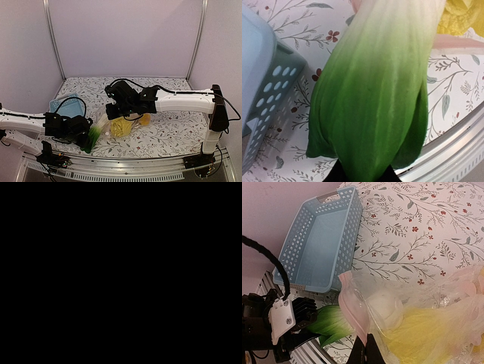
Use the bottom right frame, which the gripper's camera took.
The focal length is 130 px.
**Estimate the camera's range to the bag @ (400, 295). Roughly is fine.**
The camera is 10 in from the bag @ (400, 295).

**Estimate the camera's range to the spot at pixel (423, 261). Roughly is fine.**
The camera is 10 in from the spot at pixel (423, 261).

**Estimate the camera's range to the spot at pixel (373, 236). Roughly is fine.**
The camera is 13 in from the spot at pixel (373, 236).

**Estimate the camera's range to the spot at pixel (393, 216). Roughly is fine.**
The camera is 13 in from the spot at pixel (393, 216).

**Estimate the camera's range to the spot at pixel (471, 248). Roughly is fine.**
The camera is 9 in from the spot at pixel (471, 248).

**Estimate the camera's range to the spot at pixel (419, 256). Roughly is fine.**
The camera is 11 in from the spot at pixel (419, 256).

